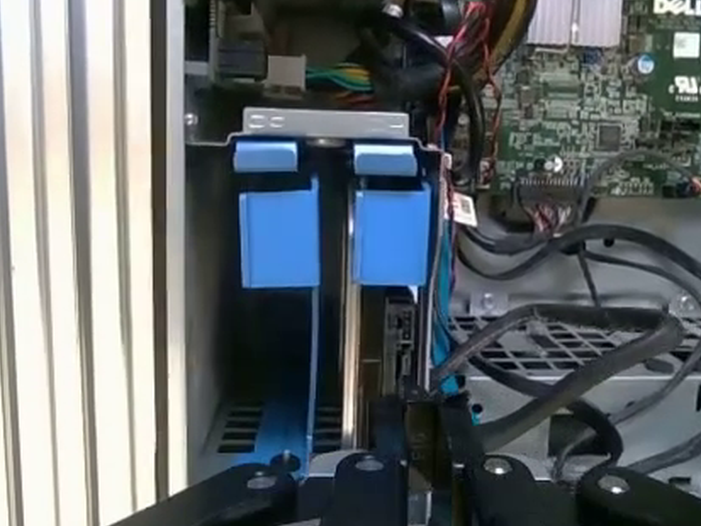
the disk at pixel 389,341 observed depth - 0.19 m
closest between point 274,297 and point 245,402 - point 245,402
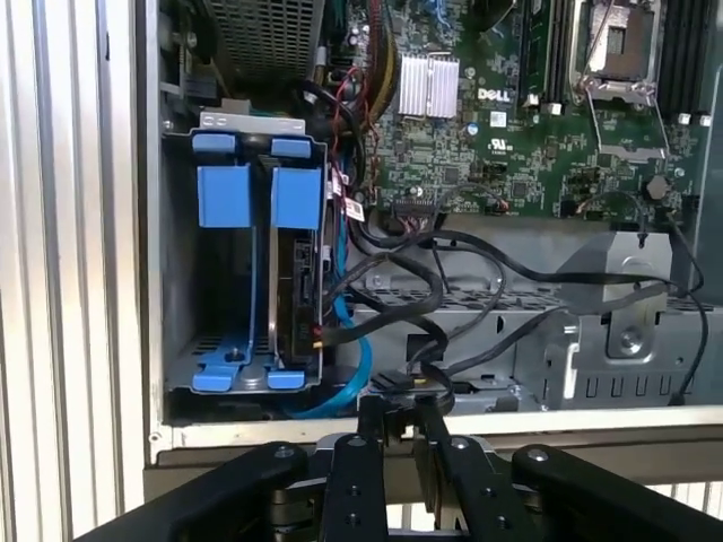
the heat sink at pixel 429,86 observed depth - 0.33 m
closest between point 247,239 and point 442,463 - point 442,463
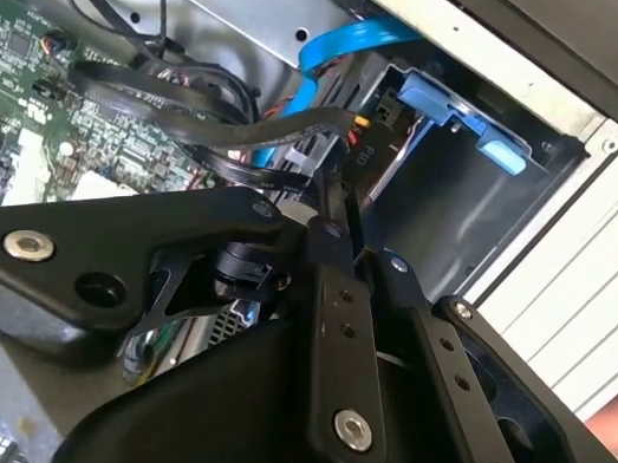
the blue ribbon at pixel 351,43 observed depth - 0.14 m
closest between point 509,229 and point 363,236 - point 363,236
